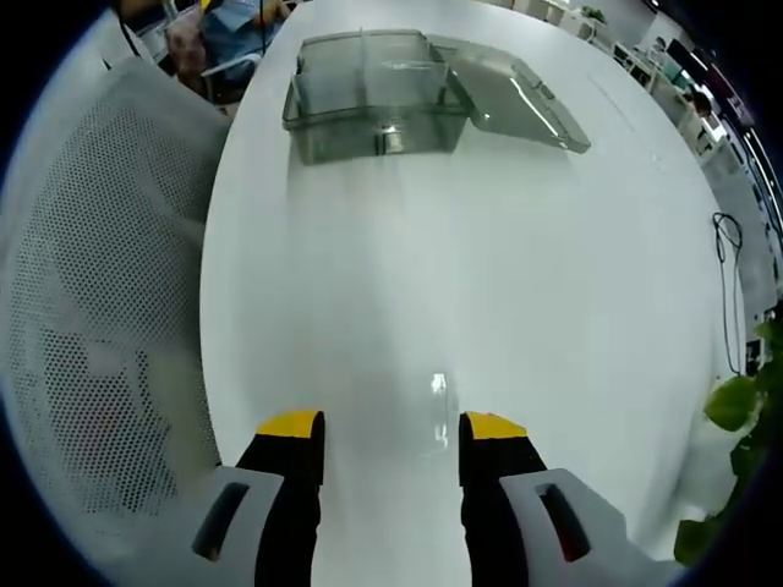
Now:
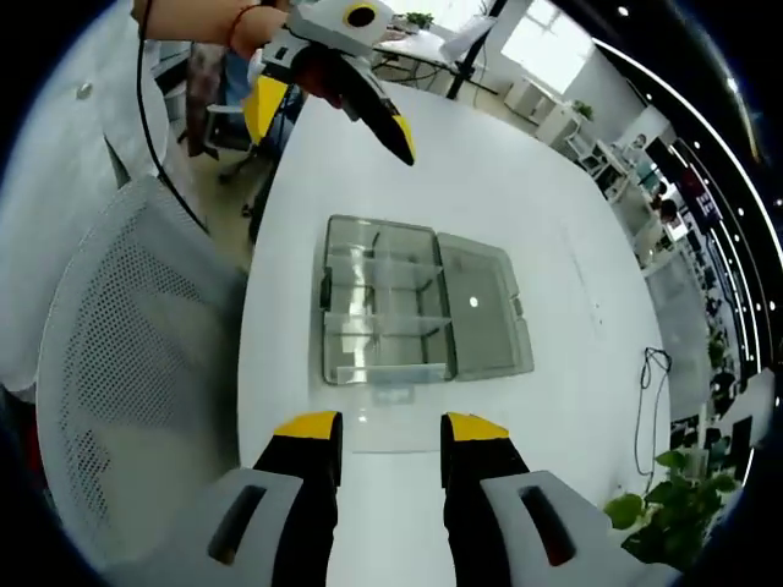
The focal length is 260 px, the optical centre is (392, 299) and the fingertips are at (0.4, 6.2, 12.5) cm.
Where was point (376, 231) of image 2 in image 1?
[357, 46]
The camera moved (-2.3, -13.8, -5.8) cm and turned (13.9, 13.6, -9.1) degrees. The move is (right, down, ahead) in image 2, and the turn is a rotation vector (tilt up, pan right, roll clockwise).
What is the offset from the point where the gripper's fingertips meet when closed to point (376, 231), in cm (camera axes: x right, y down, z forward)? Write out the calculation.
Same point in image 1: (357, 46)
Lens distortion: too large to triangulate
Depth ≈ 26.3 cm
Right of the camera ≈ -1.7 cm
Down from the camera ≈ -7.1 cm
From the fingertips = (right, down, depth) − fingertips = (-1.7, -7.1, 26.3) − (0.4, 6.2, 12.5) = (-2.1, -13.3, 13.8) cm
Between the fingers? no
